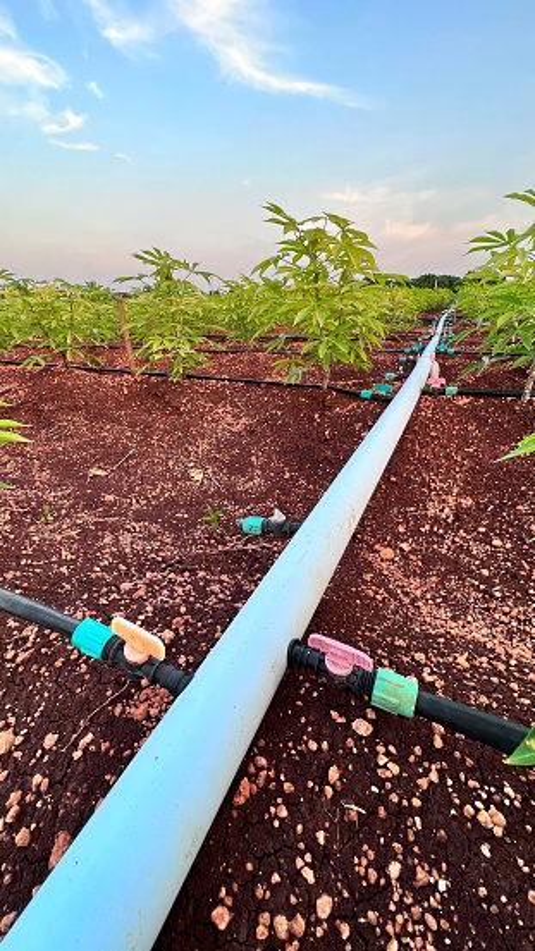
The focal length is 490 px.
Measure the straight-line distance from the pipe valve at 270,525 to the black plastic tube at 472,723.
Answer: around 0.328 meters
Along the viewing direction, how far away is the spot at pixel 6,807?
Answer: around 0.355 meters
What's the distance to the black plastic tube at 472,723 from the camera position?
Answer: around 0.331 meters
